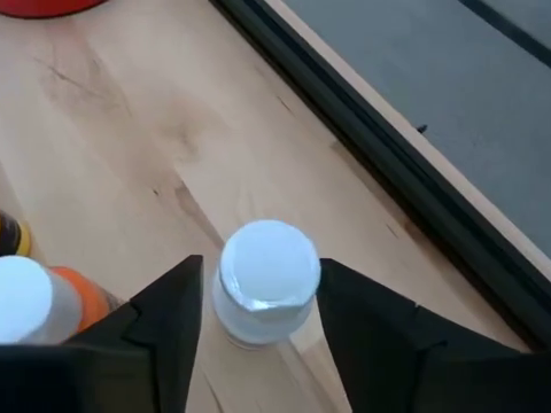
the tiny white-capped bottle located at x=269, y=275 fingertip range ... 11 millimeters.
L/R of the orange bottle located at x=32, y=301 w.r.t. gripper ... Left.
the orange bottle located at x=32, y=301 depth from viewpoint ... 97 millimeters.
